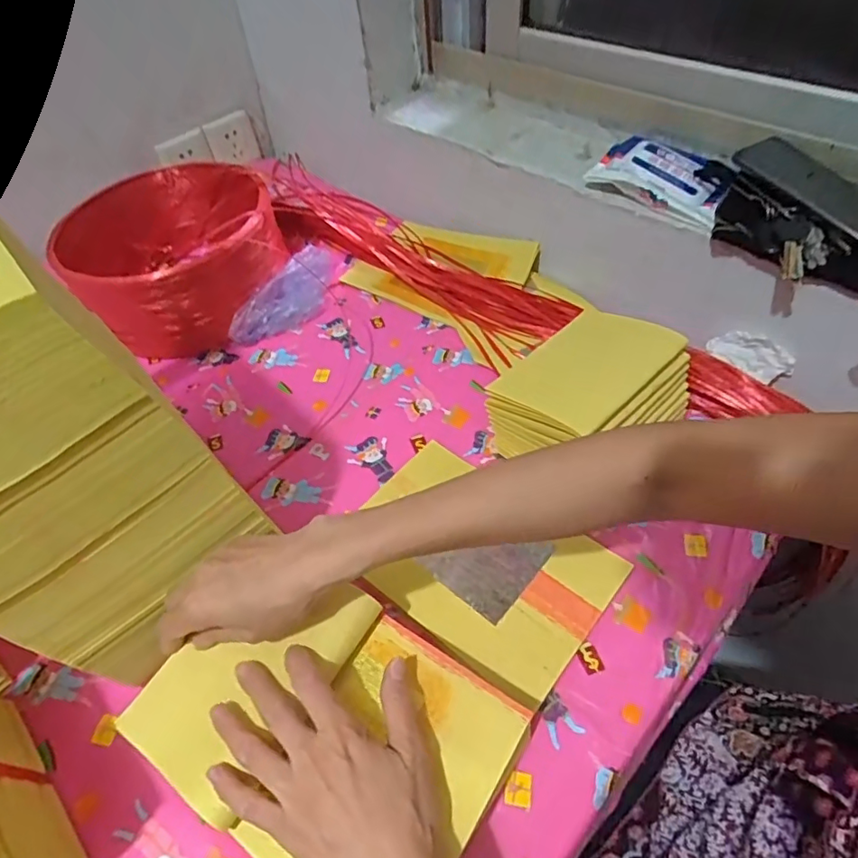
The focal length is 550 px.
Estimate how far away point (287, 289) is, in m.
0.703
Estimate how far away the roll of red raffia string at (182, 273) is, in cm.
74.7
